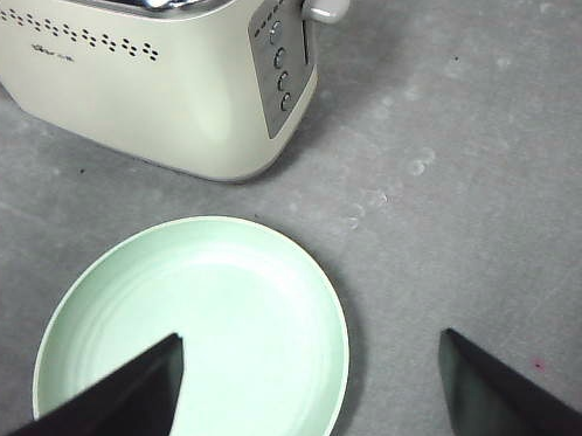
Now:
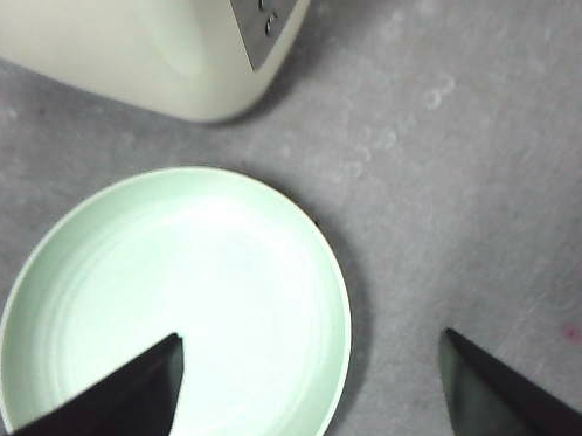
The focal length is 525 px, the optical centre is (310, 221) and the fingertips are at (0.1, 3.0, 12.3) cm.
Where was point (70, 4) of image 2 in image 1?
[130, 77]
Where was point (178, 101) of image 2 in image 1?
[205, 161]
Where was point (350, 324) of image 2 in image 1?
[348, 350]
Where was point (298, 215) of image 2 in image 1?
[303, 257]
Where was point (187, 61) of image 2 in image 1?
[217, 128]
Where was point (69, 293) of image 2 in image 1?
[99, 325]
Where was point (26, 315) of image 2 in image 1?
[60, 343]
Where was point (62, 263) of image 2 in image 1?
[95, 298]
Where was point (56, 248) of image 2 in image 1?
[91, 284]
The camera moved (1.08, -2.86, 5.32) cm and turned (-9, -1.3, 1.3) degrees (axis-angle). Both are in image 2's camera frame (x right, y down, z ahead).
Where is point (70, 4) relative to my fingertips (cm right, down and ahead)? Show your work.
Match in image 1: (130, 77)
Lens distortion: small
Corrected for the turn = (130, 77) rotated by (9, 1.3, -1.3) degrees = (129, -11)
Disparity in x = 129 − 70 = 59 px
Pixels from centre = 129 − 310 = -181 px
Depth = (focal length × move right − pixels from centre × move ahead) ÷ disparity = (525 × 1.08 − (-181) × 5.32) ÷ 59 = (567 − (-962.92)) ÷ 59 = 1529.92 ÷ 59 = 25.9 cm
Right of the camera ≈ -11.7 cm
Down from the camera ≈ -10.6 cm
Offset = (right, down, depth) − fingertips = (-11.7, -10.6, 25.9) − (0.1, 3.0, 12.3) = (-11.8, -13.6, 13.6) cm
If I closed now, would that point be between the fingertips? no
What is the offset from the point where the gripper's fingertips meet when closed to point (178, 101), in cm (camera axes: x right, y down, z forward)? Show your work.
Match in image 1: (205, 161)
Lens distortion: small
Corrected for the turn = (205, 161) rotated by (9, 1.3, -1.3) degrees = (212, 78)
Disparity in x = 212 − 178 = 34 px
Pixels from centre = 212 − 310 = -98 px
Depth = (focal length × move right − pixels from centre × move ahead) ÷ disparity = (525 × 1.08 − (-98) × 5.32) ÷ 34 = (567 − (-521.36)) ÷ 34 = 1088.36 ÷ 34 = 32.0 cm
Right of the camera = (x − centre x) × depth ÷ focal length = (178 − 310) × 32.0 ÷ 525 = -8.0 cm
Down from the camera = (y − centre y) × depth ÷ focal length = (101 − 221) × 32.0 ÷ 525 = -7.3 cm
Offset = (right, down, depth) − fingertips = (-8.0, -7.3, 32.0) − (0.1, 3.0, 12.3) = (-8.1, -10.3, 19.7) cm
If I closed now, would that point be between the fingertips? no
